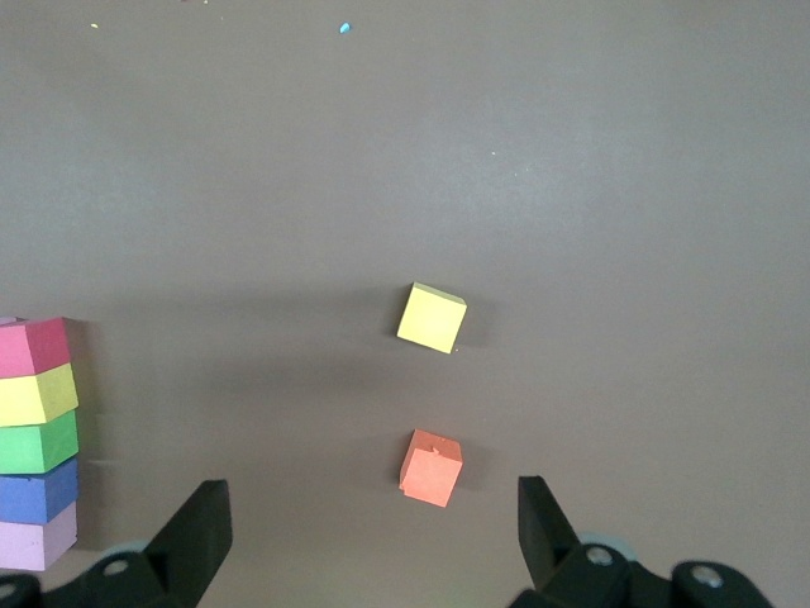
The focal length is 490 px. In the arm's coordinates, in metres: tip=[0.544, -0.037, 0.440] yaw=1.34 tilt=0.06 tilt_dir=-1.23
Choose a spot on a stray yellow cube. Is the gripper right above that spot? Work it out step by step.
Stray yellow cube: pixel (434, 313)
Going straight down, the gripper lands at: (412, 308)
Gap right in the picture ≈ 0.025 m
Gap up in the picture ≈ -0.004 m
Picture right, in the arm's axes = (cos(yaw), sin(yaw)) = (cos(1.34), sin(1.34)) = (0.229, 0.973)
Picture up, in the arm's axes = (-sin(yaw), cos(yaw)) = (-0.973, 0.229)
Move = gap right * picture right + gap up * picture up = 0.025 * (0.229, 0.973) + (-0.004) * (-0.973, 0.229) = (0.010, 0.023) m
Goal = tip + move = (0.544, -0.037) + (0.010, 0.023) = (0.554, -0.014) m
Length of the move = sqrt(0.010^2 + 0.023^2) = 0.025 m
Lined up (within 0.02 m)? 0.025 >= 0.02, so no
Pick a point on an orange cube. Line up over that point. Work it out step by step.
Orange cube: pixel (432, 468)
Going straight down, the gripper lands at: (412, 308)
Gap right in the picture ≈ 0.022 m
Gap up in the picture ≈ -0.188 m
Picture right, in the arm's axes = (cos(yaw), sin(yaw)) = (cos(1.34), sin(1.34)) = (0.229, 0.973)
Picture up, in the arm's axes = (-sin(yaw), cos(yaw)) = (-0.973, 0.229)
Move = gap right * picture right + gap up * picture up = 0.022 * (0.229, 0.973) + (-0.188) * (-0.973, 0.229) = (0.188, -0.022) m
Goal = tip + move = (0.544, -0.037) + (0.188, -0.022) = (0.732, -0.059) m
Length of the move = sqrt(0.188^2 + (-0.022)^2) = 0.189 m
Lined up before moving (within 0.02 m)? 0.189 >= 0.02, so no
